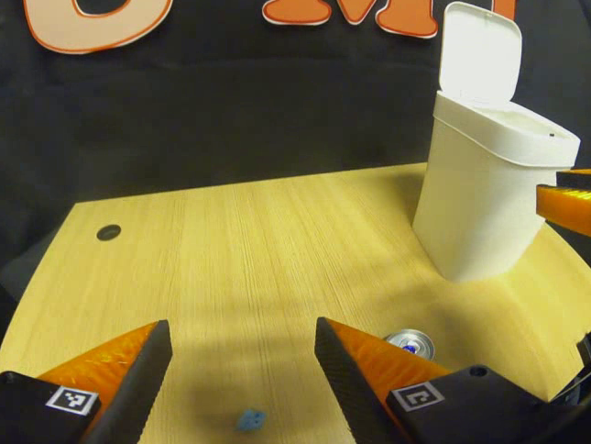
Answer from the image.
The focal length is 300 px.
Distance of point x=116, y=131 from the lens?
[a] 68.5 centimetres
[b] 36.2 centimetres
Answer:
b
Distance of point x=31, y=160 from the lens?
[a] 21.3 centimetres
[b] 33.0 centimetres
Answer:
b
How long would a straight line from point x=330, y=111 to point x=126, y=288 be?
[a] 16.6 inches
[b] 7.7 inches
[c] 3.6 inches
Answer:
a
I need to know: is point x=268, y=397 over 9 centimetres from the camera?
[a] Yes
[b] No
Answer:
a
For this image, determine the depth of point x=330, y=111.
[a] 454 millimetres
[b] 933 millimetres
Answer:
a
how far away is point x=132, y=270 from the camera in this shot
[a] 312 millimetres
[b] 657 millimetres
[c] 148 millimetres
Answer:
a
